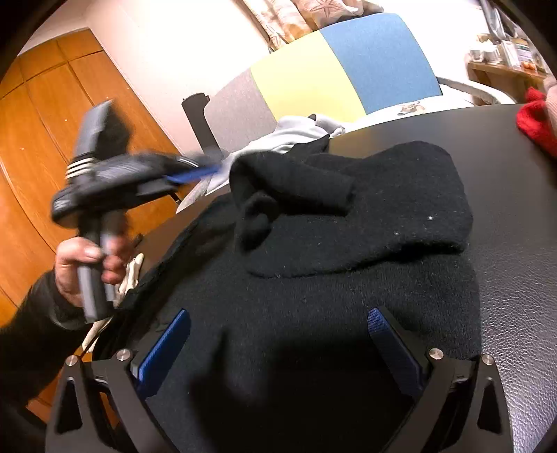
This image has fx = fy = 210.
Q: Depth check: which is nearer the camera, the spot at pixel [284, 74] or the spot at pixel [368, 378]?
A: the spot at pixel [368, 378]
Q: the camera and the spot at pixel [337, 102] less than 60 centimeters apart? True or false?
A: False.
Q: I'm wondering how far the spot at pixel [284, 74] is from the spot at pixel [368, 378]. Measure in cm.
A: My estimate is 105.7 centimeters.
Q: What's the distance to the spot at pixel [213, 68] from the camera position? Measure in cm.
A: The spot at pixel [213, 68] sits about 94.0 centimeters away.
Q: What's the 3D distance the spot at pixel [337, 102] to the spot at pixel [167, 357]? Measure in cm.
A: My estimate is 98.3 centimeters.
